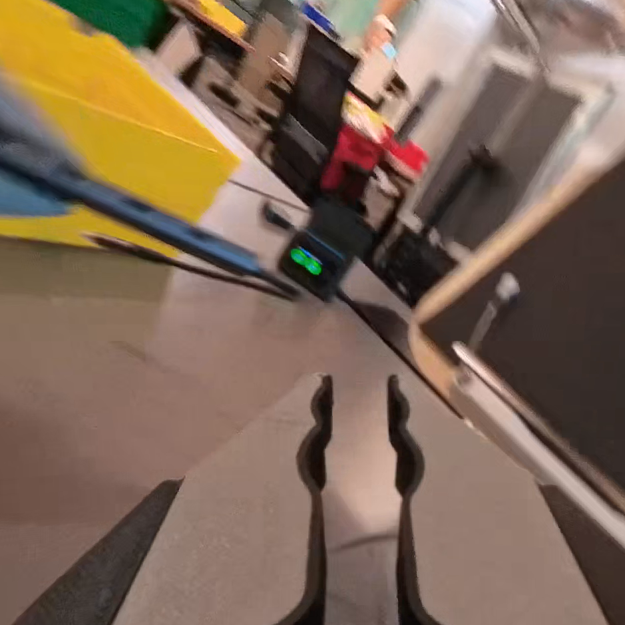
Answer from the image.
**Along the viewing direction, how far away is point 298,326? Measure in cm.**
53.6

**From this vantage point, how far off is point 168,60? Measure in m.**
4.426

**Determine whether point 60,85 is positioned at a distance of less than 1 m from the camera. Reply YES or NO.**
YES

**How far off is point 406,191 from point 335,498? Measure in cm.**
266.1

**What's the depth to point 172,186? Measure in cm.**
44.7

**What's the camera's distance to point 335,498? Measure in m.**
0.330

